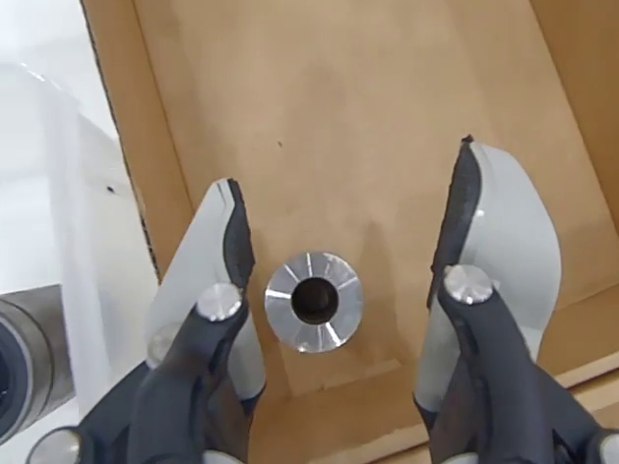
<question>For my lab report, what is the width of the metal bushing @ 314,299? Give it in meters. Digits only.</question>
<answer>0.037</answer>
